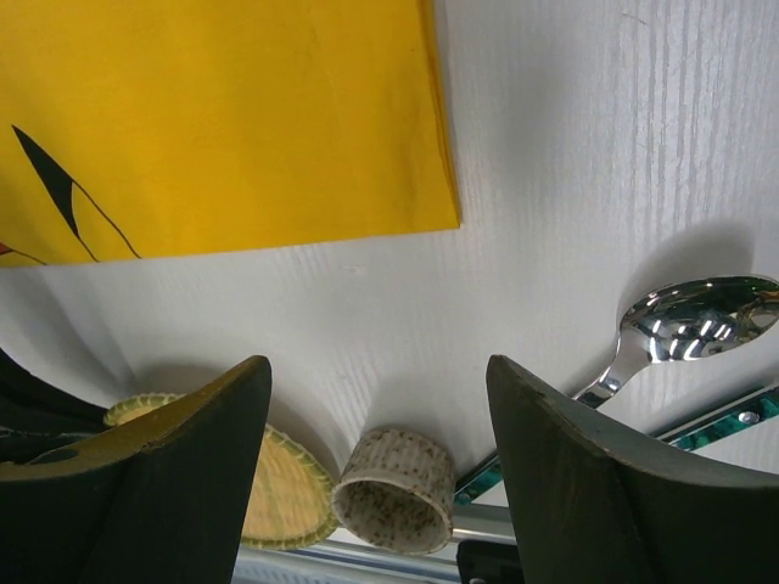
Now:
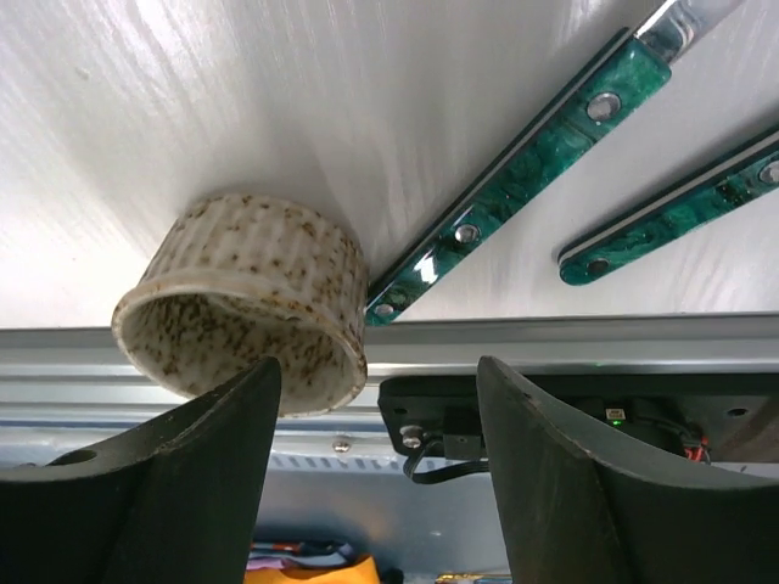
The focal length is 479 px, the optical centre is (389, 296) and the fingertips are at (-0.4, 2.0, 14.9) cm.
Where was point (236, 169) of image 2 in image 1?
[398, 418]
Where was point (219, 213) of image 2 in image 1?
[389, 440]
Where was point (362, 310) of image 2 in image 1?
[452, 496]
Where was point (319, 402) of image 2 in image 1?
[424, 546]
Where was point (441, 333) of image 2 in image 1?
[498, 515]
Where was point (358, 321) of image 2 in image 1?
[450, 502]
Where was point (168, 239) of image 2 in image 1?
[361, 448]
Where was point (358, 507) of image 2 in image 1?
out of view
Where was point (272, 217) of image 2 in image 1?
[413, 445]
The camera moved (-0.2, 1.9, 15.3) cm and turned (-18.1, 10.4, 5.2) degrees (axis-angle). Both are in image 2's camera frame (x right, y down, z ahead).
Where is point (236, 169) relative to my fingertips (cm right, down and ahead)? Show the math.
Match in image 1: (398, 418)
Lens distortion: small
Without the rotation = (398, 418) rotated by (18.1, -10.4, -5.2) degrees = (315, 267)
Disparity in y = 267 - 169 = 98 px
Pixels from centre = 267 - 296 = -29 px
Depth = (focal length × move down - pixels from centre × move ahead) / disparity = (479 × 1.9 - (-29) × 15.3) / 98 = (910.1 - (-443.7)) / 98 = 1353.8 / 98 = 13.8 cm
Right of the camera = (x - centre x) × depth / focal length = (236 - 389) × 13.8 / 479 = -4.4 cm
Down from the camera = (y - centre y) × depth / focal length = (169 - 296) × 13.8 / 479 = -3.7 cm
Offset = (right, down, depth) - fingertips = (-4.4, -3.7, 13.8) - (-0.4, 2.0, 14.9) = (-4.0, -5.7, -1.1) cm
Would closing now pinch that exact spot? no
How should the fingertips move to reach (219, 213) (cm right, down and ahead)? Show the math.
Match in image 1: (389, 440)
Lens distortion: small
Without the rotation = (389, 440) rotated by (18.1, -10.4, -5.2) degrees = (308, 289)
Disparity in x = 308 - 219 = 89 px
Pixels from centre = 308 - 389 = -81 px
Depth = (focal length × move right - pixels from centre × move ahead) / disparity = (479 × (-0.2) - (-81) × 15.3) / 89 = (-95.8 - (-1239.3)) / 89 = 1143.5 / 89 = 12.8 cm
Right of the camera = (x - centre x) × depth / focal length = (219 - 389) × 12.8 / 479 = -4.5 cm
Down from the camera = (y - centre y) × depth / focal length = (213 - 296) × 12.8 / 479 = -2.2 cm
Offset = (right, down, depth) - fingertips = (-4.5, -2.2, 12.8) - (-0.4, 2.0, 14.9) = (-4.1, -4.2, -2.1) cm
Would closing now pinch that exact spot? no
